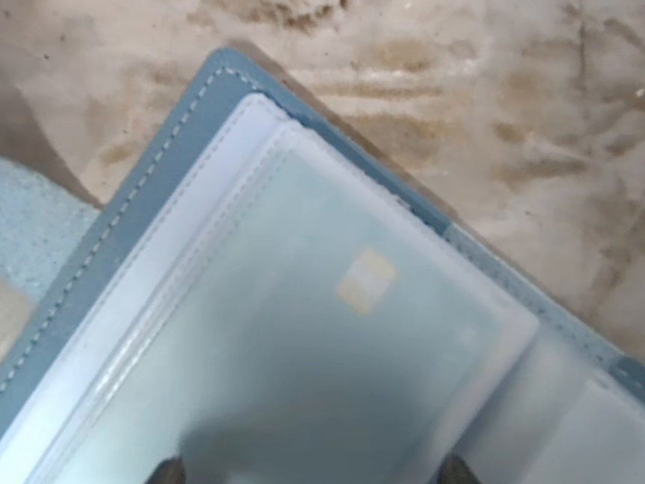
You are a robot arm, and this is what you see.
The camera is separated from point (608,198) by 10.7 centimeters.
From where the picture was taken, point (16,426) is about 10.0 centimeters away.
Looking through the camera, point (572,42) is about 10.4 centimeters away.
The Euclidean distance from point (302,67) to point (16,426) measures 8.8 centimeters.
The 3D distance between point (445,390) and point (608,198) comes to 5.1 centimeters.
